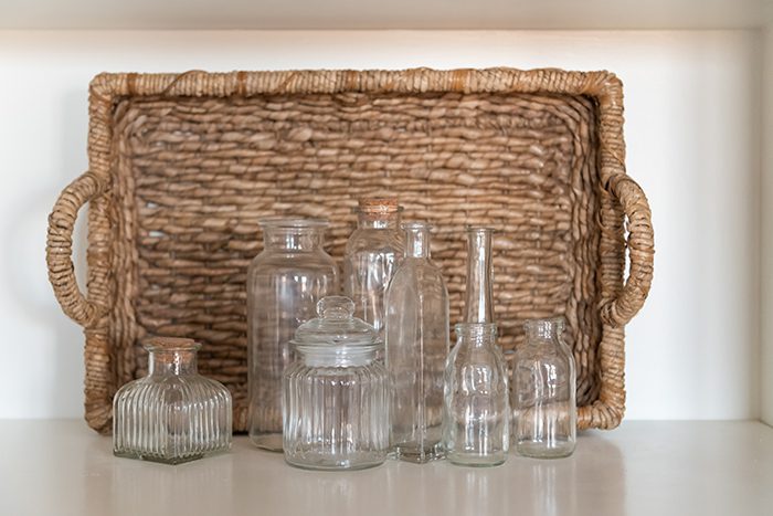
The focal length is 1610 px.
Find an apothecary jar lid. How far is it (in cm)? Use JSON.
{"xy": [337, 332], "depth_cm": 133.4}
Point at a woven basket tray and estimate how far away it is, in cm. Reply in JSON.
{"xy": [329, 161], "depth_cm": 152.9}
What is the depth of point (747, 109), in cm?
158.2
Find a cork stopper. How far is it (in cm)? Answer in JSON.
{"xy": [170, 344], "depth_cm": 138.5}
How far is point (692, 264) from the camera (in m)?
1.583
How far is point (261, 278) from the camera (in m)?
1.425
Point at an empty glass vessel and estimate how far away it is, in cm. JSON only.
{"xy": [416, 349], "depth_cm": 137.0}
